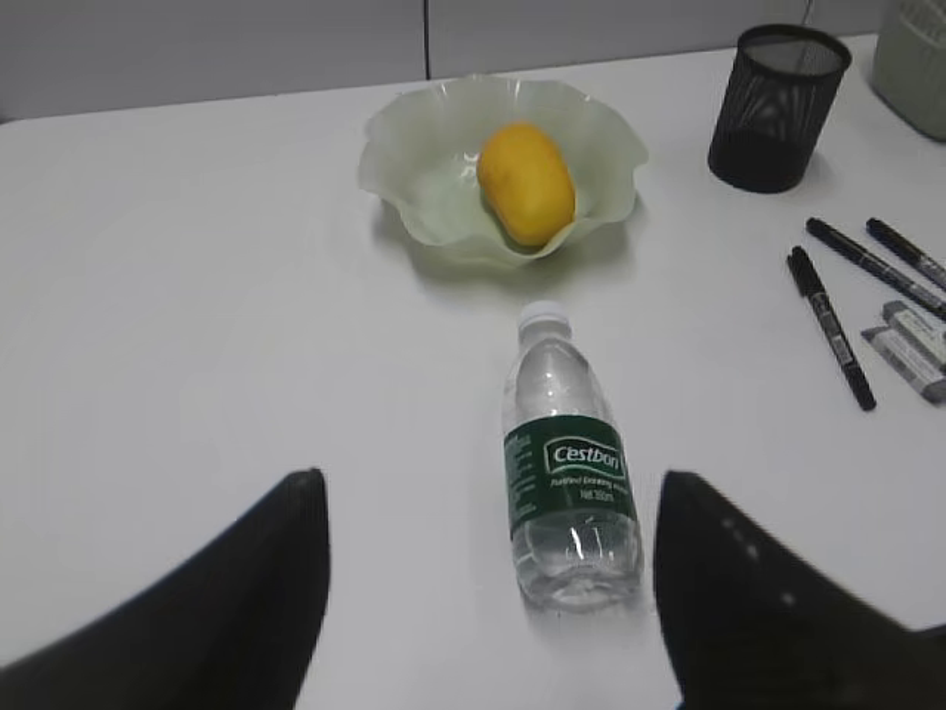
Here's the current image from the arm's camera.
> If you crop this photo a little at a time from the bottom edge, which of the mango or the bottle at (572, 518) gets cut off first? Return JSON.
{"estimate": "the bottle"}
> A rangefinder aimed at the mango accidentally measured the bottle at (572, 518) instead. Is the resulting reading for the mango too low or too high? Return JSON.
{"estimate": "too low"}
